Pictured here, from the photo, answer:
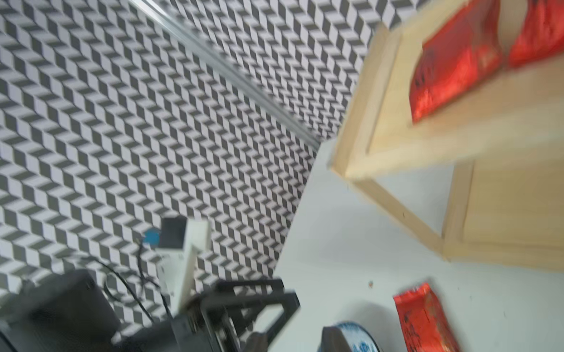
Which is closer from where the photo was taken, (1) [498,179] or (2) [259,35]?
(1) [498,179]

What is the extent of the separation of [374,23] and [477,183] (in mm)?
305

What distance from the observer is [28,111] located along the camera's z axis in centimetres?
48.4

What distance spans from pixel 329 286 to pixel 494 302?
24.2 cm

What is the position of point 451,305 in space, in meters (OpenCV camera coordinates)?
(0.207, 0.149, 0.285)

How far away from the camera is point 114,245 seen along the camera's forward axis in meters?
0.518

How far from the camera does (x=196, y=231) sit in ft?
0.749

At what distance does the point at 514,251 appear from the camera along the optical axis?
25.1 centimetres

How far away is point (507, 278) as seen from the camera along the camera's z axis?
10.22 inches

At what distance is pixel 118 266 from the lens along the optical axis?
516 millimetres

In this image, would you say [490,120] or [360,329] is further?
[360,329]

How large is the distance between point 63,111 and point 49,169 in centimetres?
12.0

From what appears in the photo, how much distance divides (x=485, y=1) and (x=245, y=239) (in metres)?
0.618

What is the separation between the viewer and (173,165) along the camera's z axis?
61.1cm

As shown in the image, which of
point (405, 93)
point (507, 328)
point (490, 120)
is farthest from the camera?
point (507, 328)

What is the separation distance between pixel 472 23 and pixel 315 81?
0.477 m

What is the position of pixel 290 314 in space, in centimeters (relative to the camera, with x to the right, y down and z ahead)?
(0.8, 11.9, 21.0)

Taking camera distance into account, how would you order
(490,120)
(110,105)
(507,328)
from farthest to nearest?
(110,105) → (507,328) → (490,120)

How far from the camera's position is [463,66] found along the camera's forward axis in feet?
0.483

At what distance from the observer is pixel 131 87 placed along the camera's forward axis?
1.936 feet

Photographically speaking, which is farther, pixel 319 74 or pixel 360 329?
pixel 319 74

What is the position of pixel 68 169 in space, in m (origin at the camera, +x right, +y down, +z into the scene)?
(-0.453, -0.010, 0.499)

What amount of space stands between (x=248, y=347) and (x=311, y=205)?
56.9 cm
